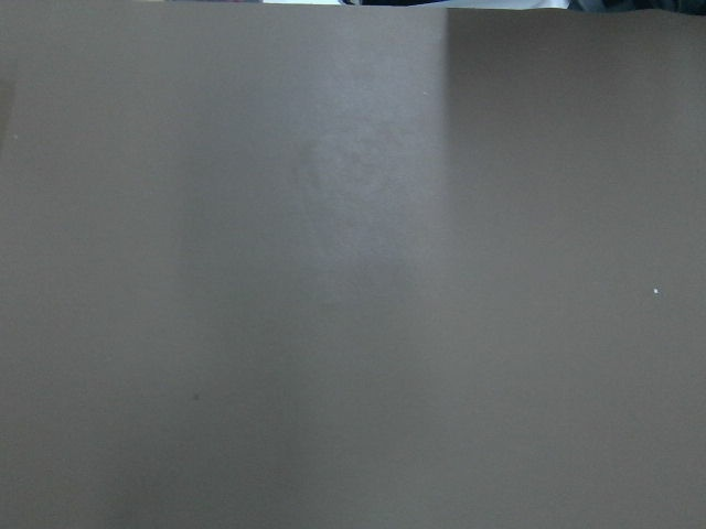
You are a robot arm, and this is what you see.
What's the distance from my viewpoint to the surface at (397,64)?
The surface at (397,64) has a depth from the camera of 44.3 centimeters.
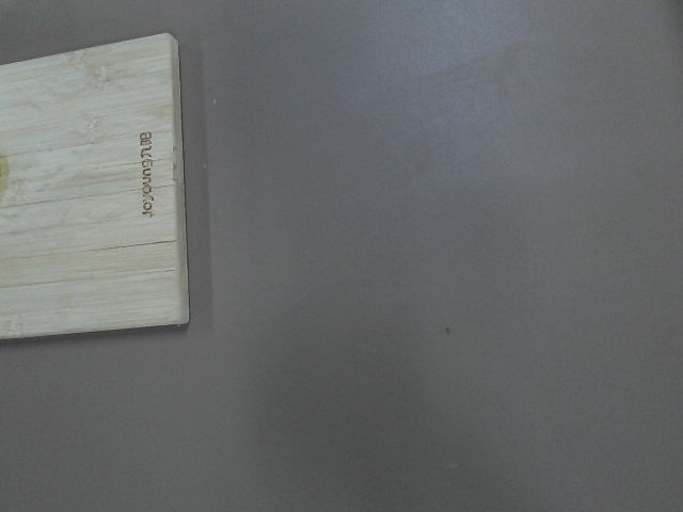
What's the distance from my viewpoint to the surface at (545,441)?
The surface at (545,441) has a depth from the camera of 34.0 centimeters.
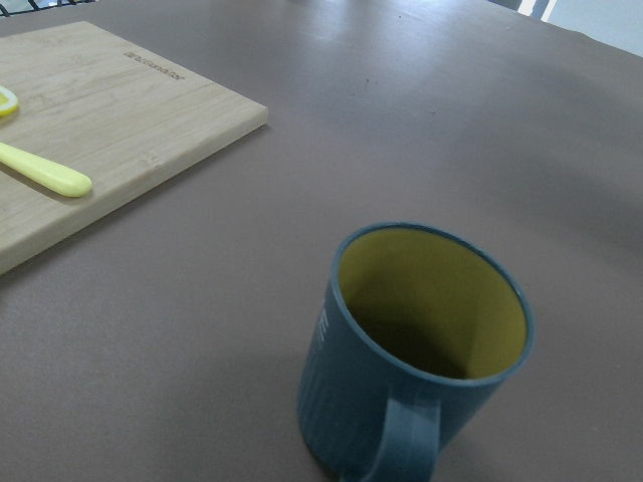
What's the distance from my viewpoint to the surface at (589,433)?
The surface at (589,433) has a depth from the camera of 26.7 centimeters.
